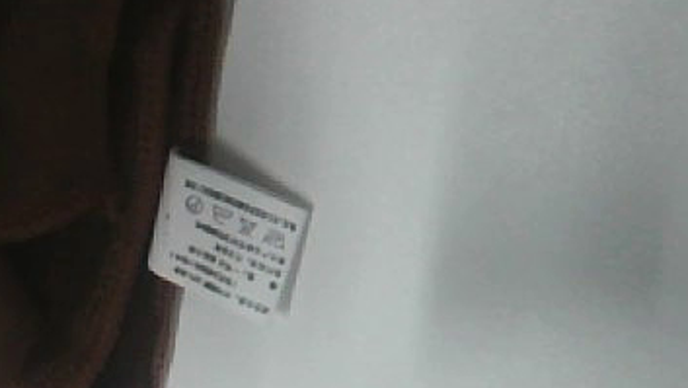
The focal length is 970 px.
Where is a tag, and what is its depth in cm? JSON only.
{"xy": [232, 232], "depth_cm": 18.8}
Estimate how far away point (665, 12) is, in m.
0.148
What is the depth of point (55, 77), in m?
0.170
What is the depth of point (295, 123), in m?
0.182
